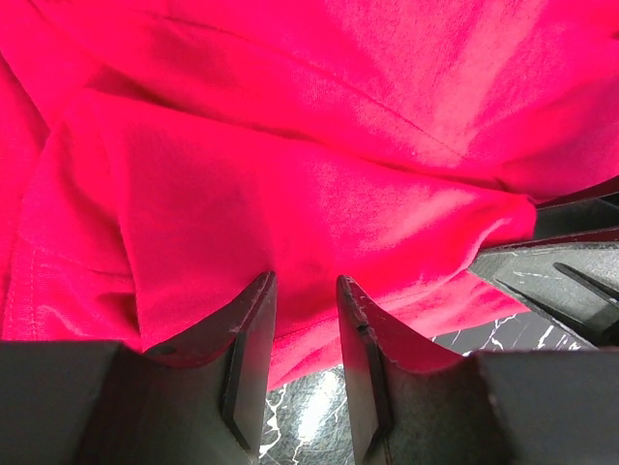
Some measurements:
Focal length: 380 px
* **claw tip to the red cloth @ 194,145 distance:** 6.7 centimetres
